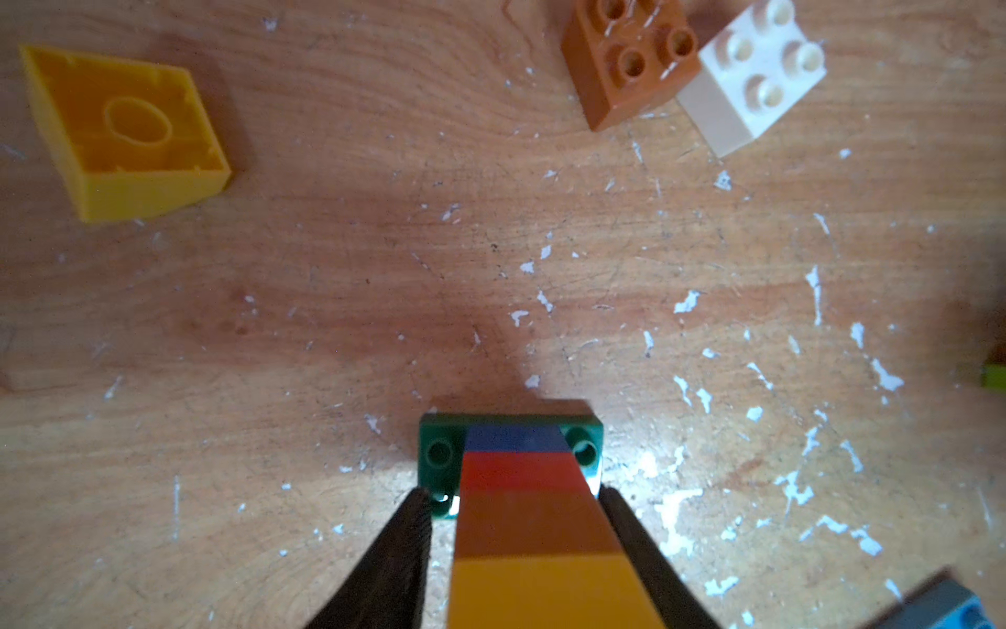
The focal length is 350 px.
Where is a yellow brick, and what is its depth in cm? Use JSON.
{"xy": [560, 590], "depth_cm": 5.3}
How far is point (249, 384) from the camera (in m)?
0.122
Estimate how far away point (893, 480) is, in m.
0.145
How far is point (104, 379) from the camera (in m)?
0.117
